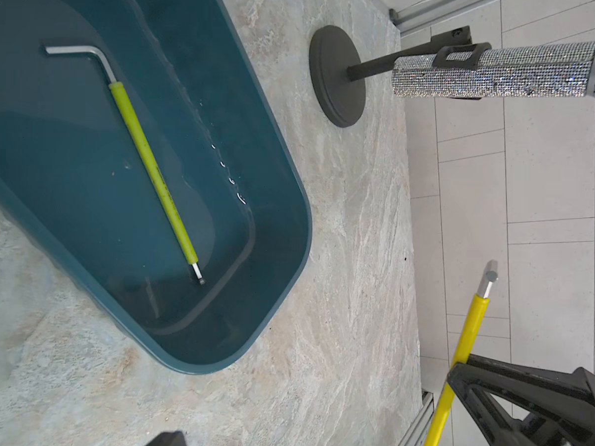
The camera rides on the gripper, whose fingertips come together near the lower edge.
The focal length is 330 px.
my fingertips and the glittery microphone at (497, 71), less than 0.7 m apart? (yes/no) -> Yes.
